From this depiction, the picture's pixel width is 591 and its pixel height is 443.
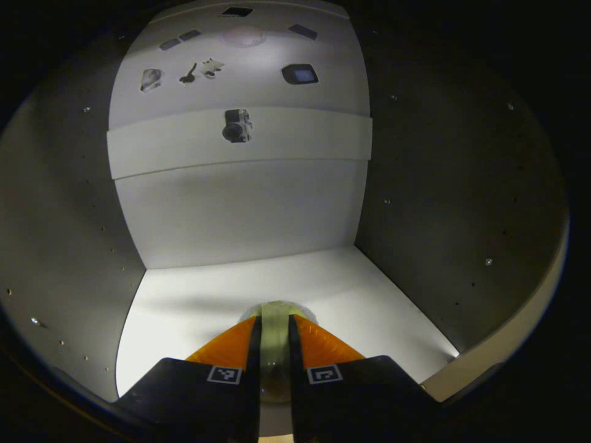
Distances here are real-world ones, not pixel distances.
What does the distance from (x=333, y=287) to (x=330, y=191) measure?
5.89 inches

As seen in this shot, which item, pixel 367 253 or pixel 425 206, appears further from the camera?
pixel 367 253

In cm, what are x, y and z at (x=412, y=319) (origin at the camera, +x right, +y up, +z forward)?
(14.6, -13.1, 18.2)

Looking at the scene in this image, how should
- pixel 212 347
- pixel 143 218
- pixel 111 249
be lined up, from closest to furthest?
pixel 212 347 < pixel 111 249 < pixel 143 218

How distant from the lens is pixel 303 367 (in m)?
0.064

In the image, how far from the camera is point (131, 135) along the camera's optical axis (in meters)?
0.151

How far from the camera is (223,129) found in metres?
0.191

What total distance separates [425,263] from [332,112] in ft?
0.784

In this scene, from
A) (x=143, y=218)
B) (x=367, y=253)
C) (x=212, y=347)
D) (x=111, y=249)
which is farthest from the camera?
(x=367, y=253)

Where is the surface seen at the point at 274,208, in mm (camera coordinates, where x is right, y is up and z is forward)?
(-27, 19, 260)

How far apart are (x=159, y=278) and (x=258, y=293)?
155 mm

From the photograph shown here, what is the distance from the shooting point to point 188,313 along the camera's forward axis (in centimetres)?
18.2

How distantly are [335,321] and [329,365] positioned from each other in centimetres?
14.1

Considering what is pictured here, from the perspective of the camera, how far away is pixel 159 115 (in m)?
0.155

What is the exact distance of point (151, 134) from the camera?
0.530ft

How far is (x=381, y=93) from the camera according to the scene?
0.641 ft

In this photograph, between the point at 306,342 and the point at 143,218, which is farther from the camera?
the point at 143,218

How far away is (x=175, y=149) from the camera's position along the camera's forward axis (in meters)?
0.182

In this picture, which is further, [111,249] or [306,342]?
[111,249]

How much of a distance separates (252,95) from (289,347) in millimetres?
266

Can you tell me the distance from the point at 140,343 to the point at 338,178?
13.53 inches

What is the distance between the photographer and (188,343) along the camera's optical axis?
143 mm

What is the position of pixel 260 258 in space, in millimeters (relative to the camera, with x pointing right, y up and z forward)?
(-53, -64, 295)
